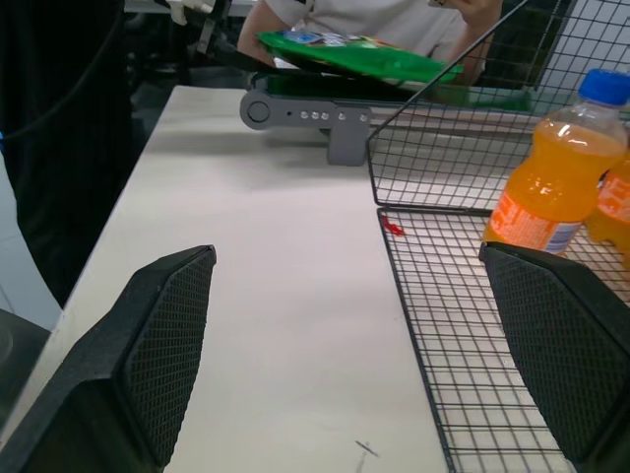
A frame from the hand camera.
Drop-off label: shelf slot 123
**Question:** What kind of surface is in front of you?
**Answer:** A white tabletop

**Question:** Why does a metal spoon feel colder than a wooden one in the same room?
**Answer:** Metal conducts heat away from your hand faster than wood does.

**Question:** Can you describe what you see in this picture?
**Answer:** I see a white table with a black wire mesh basket holding orange drinks with a blue cap visible, and a person behind it near a green package and a grey device, with my dark gripper fingers in front.

**Question:** Looking at this photo, what's the depth of pixel (390, 318)? Reply in plain English.
**Answer:** Pixel (390, 318) lies at roughly 0.272 m from the camera.

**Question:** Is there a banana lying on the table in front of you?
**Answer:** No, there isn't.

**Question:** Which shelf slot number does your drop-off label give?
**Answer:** The label gives shelf slot 123.

**Question:** Compute the depth of pixel (484, 443) in camera coordinates. Reply in plain English.
**Answer:** Measured from the camera, pixel (484, 443) is 0.207 m away.

**Question:** So how far away from us is the orange drink bottle near (556, 168) in this picture? Reply in plain English.
**Answer:** The depth of the orange drink bottle near (556, 168) is 0.266 m.

